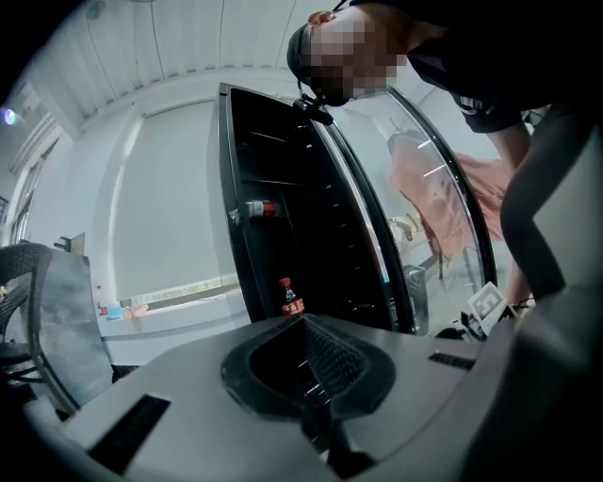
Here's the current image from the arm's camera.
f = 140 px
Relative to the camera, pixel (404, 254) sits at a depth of one thousand twelve millimetres.
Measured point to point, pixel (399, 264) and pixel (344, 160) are three hundred sixty-one millimetres apart.
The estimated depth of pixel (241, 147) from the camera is five hundred sixty-two millimetres.
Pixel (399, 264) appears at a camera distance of three hundred thirty-nine millimetres.
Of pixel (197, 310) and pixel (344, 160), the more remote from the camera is pixel (197, 310).
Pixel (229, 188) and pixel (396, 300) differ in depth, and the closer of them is pixel (229, 188).
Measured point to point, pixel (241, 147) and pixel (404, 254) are one thousand three hundred thirty-three millimetres apart.
